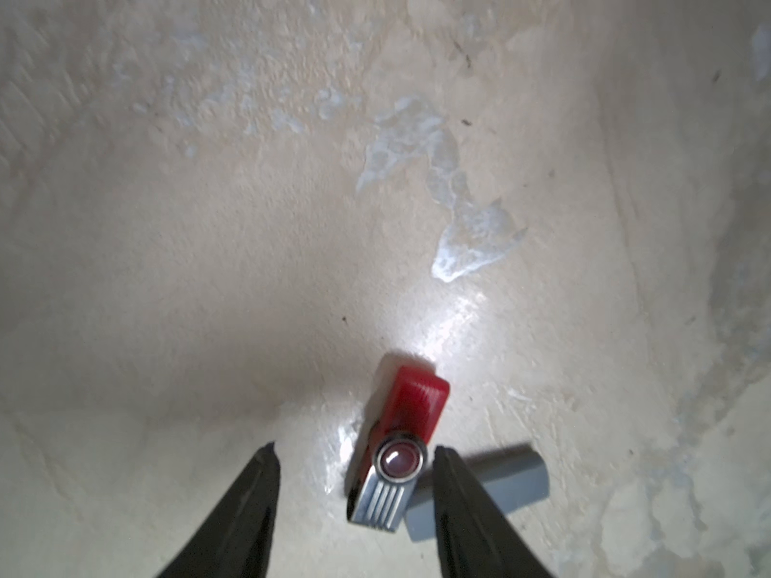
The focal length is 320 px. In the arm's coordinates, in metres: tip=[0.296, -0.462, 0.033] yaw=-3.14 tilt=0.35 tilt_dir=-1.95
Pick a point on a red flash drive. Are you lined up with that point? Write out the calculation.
Red flash drive: pixel (394, 460)
Spot straight below the gripper: (356, 438)
Offset right in the image ≈ 0.012 m
Offset up in the image ≈ -0.004 m
Image right, in the arm's axes = (cos(yaw), sin(yaw)) = (cos(-3.14), sin(-3.14)) = (-1.000, -0.002)
Image up, in the arm's axes = (-sin(yaw), cos(yaw)) = (0.002, -1.000)
Move = offset right × image right + offset up × image up = 0.012 × (-1.000, -0.002) + (-0.004) × (0.002, -1.000) = (-0.012, 0.004) m
Target = tip + move = (0.296, -0.462) + (-0.012, 0.004) = (0.284, -0.458) m
Distance to move = √((-0.012)² + 0.004²) = 0.013 m
Lined up (within 0.02 m)? 0.013 < 0.02, so yes
